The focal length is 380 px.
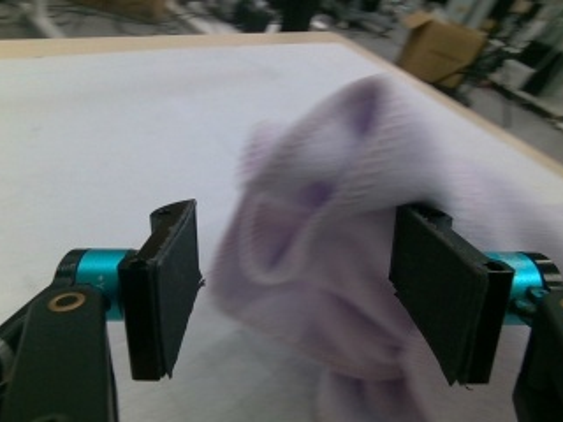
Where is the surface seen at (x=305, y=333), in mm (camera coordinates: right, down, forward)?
(7, 40, 124)

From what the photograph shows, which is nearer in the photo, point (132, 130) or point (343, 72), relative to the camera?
point (132, 130)

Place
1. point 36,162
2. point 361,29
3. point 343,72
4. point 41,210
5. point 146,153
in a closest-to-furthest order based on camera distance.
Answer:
point 41,210
point 36,162
point 146,153
point 343,72
point 361,29

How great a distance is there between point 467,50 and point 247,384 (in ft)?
9.510

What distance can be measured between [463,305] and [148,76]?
0.305 m

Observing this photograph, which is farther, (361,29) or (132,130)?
(361,29)

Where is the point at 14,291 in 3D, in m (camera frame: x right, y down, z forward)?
(-0.109, 0.033, 0.148)

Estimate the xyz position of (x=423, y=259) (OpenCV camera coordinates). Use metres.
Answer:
(0.032, 0.011, 0.088)

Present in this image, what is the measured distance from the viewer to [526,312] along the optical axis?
0.072m

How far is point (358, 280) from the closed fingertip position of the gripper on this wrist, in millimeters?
23

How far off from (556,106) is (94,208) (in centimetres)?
372.2

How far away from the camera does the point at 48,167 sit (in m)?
0.202

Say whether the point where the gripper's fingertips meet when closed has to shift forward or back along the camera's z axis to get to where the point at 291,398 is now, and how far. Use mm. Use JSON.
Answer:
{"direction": "forward", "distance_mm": 41}

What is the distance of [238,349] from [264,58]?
33.7 cm

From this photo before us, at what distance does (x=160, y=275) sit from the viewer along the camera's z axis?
0.070 meters

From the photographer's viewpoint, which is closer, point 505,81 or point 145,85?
point 145,85

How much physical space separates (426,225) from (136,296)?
63 millimetres

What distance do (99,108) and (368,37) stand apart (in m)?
3.290

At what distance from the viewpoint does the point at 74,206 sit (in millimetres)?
189

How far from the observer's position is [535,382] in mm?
66

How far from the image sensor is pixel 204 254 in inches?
7.60

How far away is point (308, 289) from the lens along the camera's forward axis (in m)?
0.121

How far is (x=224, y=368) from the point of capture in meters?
0.155

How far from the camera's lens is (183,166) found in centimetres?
23.9

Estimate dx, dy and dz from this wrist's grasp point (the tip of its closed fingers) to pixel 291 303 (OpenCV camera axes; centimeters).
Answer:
(0.0, 2.2, 1.0)

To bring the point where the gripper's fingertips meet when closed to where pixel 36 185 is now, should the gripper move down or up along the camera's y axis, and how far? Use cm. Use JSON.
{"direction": "up", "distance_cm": 2.1}

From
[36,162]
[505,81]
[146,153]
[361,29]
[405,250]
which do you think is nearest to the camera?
[405,250]
